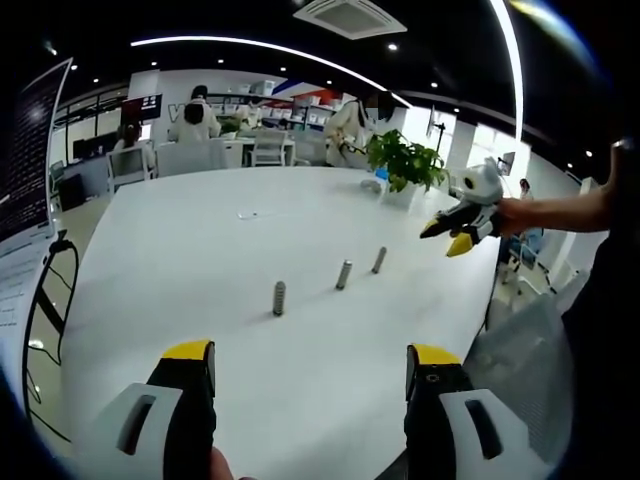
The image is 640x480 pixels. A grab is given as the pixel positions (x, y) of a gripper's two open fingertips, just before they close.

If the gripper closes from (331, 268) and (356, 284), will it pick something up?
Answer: Yes

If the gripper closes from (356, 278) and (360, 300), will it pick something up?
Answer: No

